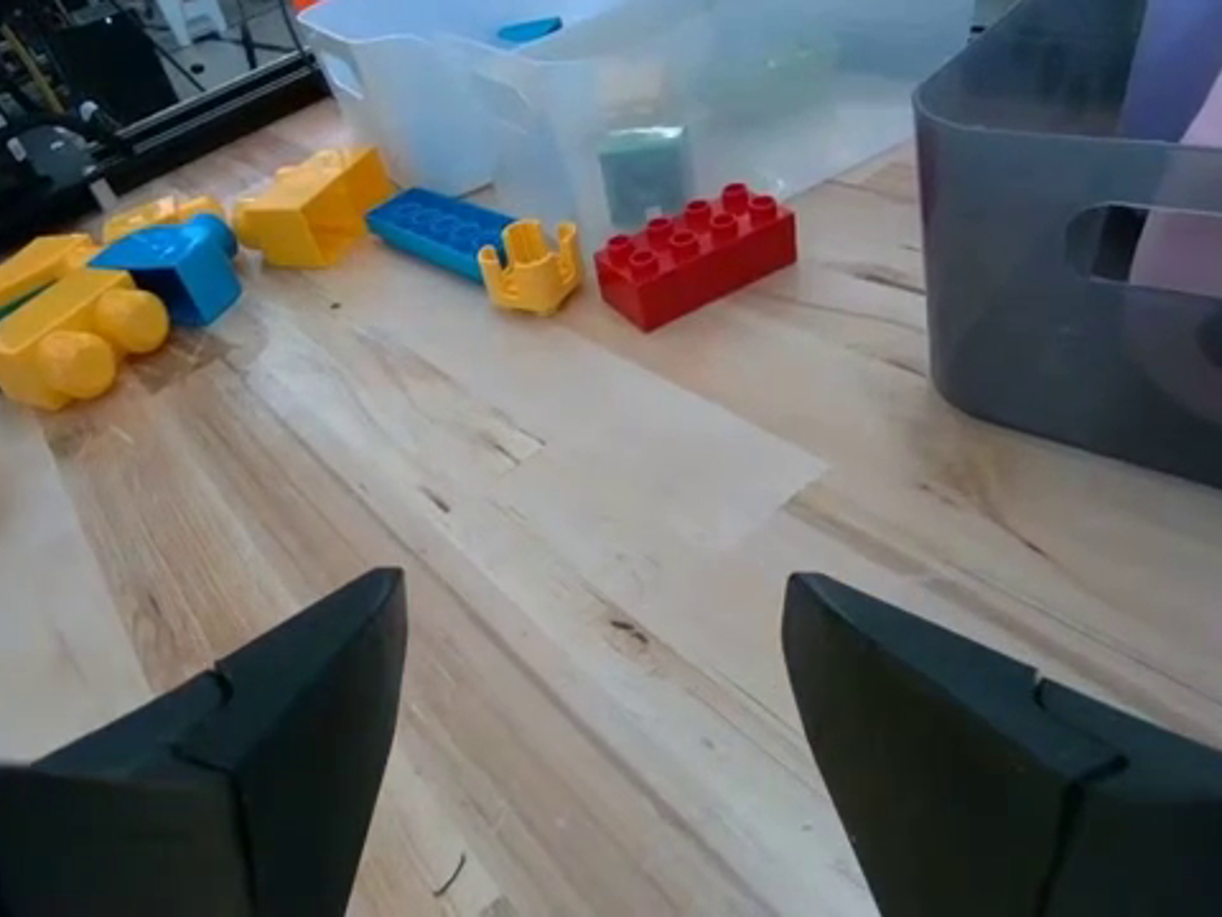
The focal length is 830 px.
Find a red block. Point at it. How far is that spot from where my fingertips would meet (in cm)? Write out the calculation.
Where the fingertips would meet: at (599, 602), depth ≈ 10.9 cm
Red block: at (696, 250), depth ≈ 28.0 cm
Ahead = object depth − fingertip depth = 28.0 − 10.9 = 17.1 cm
Right of the fingertips ≈ 5.0 cm
Down from the fingertips ≈ -8.9 cm
Total distance = √(ahead² + right² + down²) = √(17.1² + 5.0² + (-8.9)²) = 19.9 cm
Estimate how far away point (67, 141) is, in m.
0.566
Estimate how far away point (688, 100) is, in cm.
28.5
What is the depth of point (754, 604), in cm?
19.5
